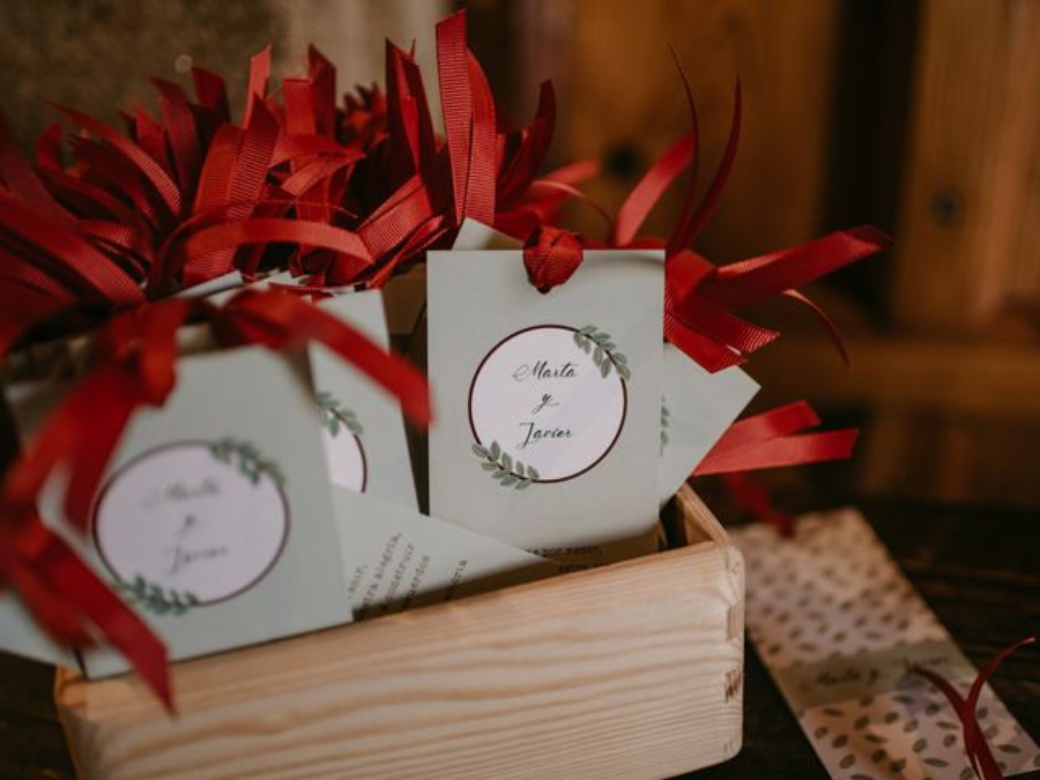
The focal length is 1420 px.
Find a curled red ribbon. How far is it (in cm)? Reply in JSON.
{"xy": [775, 442], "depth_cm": 35.9}
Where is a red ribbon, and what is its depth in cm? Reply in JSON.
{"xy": [325, 330], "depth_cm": 28.4}
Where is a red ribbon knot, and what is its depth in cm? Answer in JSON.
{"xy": [551, 257], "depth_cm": 31.2}
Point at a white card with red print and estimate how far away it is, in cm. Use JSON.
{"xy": [548, 400], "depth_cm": 32.5}
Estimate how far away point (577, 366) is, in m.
0.325
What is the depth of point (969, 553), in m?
0.449
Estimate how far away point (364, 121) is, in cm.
38.3
